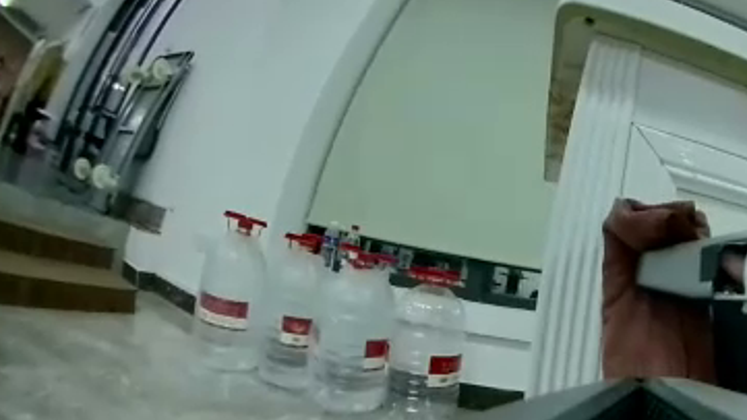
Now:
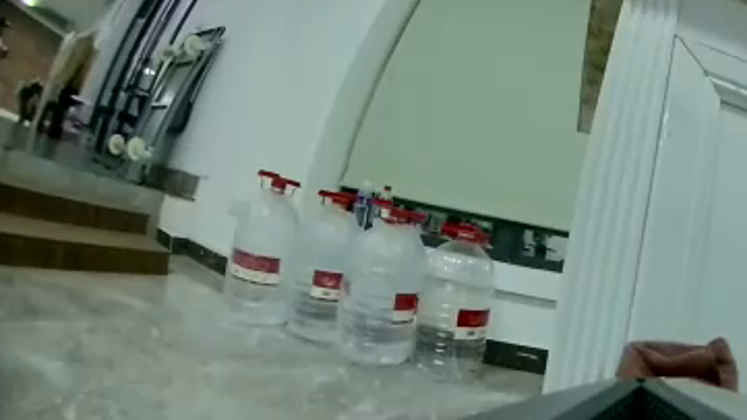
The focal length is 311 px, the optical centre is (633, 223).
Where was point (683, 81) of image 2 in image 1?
[639, 171]
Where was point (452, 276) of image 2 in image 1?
[422, 321]
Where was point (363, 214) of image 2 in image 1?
[330, 254]
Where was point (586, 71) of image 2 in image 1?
[550, 129]
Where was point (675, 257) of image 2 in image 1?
hidden
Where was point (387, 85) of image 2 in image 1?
[355, 119]
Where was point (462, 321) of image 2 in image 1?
[434, 368]
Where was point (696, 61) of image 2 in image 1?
[652, 149]
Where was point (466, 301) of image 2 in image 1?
[437, 347]
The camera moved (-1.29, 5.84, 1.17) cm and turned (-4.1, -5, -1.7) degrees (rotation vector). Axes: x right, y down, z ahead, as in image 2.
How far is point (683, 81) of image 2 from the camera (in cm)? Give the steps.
In image 1: (639, 171)
Lens distortion: too large to triangulate
Estimated depth ≈ 24.7 cm
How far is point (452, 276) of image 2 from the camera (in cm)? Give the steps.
In image 1: (422, 321)
Lens distortion: too large to triangulate
Estimated depth ≈ 91.9 cm
